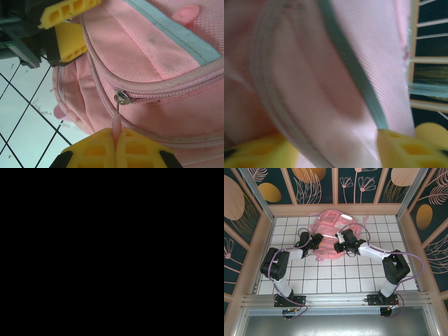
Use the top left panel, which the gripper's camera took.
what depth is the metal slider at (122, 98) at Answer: 4.2 inches
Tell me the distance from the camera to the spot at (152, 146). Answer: 2.6 inches
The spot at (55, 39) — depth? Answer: 6.8 inches
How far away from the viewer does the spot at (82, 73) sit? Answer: 7.8 inches
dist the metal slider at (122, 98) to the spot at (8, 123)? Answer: 12.7 inches
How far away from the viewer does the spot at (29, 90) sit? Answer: 12.0 inches
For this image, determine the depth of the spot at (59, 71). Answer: 7.9 inches
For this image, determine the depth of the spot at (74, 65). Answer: 8.0 inches
